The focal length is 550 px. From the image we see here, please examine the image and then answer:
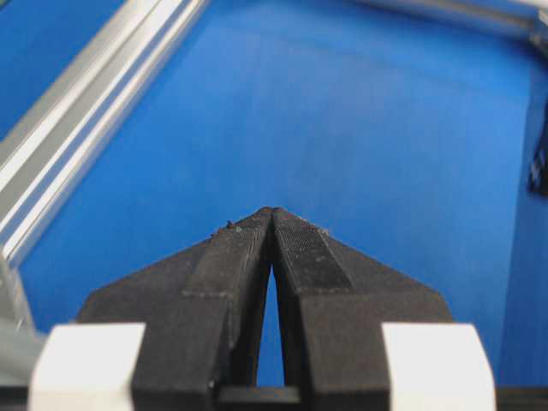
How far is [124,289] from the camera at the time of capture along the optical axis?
78mm

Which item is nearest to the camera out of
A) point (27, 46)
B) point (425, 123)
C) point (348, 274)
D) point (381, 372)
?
point (381, 372)

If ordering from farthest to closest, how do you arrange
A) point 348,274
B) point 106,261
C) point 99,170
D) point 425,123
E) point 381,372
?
point 425,123 → point 99,170 → point 106,261 → point 348,274 → point 381,372

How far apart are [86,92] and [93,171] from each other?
0.040 m

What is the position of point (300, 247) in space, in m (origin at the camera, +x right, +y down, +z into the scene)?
(0.007, 0.009, 0.107)

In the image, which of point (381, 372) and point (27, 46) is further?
point (27, 46)

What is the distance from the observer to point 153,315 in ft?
0.233

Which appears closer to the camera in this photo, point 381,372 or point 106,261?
point 381,372

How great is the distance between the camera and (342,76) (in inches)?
12.75

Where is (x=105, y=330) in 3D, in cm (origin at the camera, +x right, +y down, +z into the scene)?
(-2.0, 1.6, 6.8)

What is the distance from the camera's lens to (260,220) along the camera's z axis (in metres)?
0.137

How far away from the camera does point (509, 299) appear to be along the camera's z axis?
24.2cm

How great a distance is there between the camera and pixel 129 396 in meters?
0.060

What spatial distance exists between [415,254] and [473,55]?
156 mm

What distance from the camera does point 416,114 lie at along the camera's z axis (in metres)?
0.307

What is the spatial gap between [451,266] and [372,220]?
4.2 cm

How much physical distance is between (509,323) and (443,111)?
0.127 metres

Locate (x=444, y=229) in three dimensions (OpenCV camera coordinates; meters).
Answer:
(0.087, 0.013, 0.263)

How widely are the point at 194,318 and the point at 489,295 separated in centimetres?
20.6

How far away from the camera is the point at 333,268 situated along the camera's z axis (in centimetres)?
9.1

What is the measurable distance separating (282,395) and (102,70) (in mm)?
250

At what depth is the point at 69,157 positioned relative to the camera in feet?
0.850

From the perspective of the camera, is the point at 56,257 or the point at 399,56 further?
the point at 399,56
